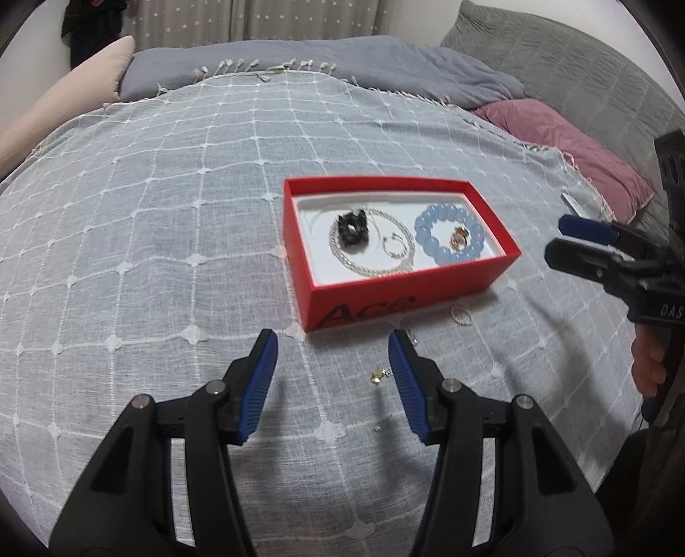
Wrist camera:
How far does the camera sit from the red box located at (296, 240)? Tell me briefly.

It's roughly 0.163 metres from the lens.

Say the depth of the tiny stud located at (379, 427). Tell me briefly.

The depth is 0.140 metres.

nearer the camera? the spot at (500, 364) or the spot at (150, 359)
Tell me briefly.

I'd say the spot at (150, 359).

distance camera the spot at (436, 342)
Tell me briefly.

0.182 metres or so.

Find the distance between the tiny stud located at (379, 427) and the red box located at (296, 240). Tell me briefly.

approx 0.128 metres

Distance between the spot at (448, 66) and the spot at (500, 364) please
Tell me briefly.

Around 1.225 metres, point to point.

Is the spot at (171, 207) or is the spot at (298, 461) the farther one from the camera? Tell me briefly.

That would be the spot at (171, 207).

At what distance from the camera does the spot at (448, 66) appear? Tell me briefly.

0.816 metres or so.

